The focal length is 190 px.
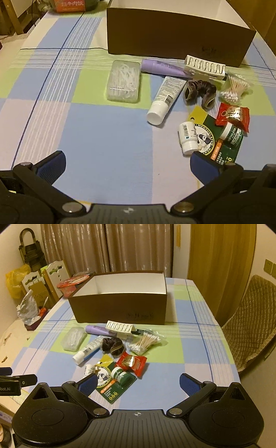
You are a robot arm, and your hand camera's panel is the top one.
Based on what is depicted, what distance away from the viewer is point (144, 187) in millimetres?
255

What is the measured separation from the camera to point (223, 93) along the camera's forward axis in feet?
1.152

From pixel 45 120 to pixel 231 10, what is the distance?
21.74 inches

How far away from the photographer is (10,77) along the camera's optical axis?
1.177ft

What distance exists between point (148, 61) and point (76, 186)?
26.9 centimetres

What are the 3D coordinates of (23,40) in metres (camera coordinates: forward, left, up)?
(0.876, 0.643, 0.401)

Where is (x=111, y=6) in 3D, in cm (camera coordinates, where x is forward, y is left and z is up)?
(36.8, 5.7, 23.1)

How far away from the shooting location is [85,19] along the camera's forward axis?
1.715 ft

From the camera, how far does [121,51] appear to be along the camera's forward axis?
421 mm

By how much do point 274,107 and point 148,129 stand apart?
31.5cm

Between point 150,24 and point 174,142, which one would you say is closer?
point 174,142

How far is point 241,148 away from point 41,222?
0.335 metres

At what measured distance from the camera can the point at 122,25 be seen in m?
0.364

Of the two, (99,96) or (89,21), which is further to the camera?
(89,21)

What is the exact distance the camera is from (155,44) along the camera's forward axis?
1.324 ft

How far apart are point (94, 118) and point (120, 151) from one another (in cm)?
7.5

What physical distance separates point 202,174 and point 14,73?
0.433 m

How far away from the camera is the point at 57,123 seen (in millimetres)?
304

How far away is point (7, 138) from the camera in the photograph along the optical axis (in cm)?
27.3

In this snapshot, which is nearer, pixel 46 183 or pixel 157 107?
pixel 46 183

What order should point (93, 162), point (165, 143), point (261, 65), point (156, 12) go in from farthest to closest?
point (261, 65) > point (156, 12) > point (165, 143) > point (93, 162)

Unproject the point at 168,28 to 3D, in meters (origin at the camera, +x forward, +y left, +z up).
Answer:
(0.368, -0.066, 0.173)

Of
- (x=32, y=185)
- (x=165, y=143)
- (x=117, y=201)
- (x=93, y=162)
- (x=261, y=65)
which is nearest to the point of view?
(x=32, y=185)
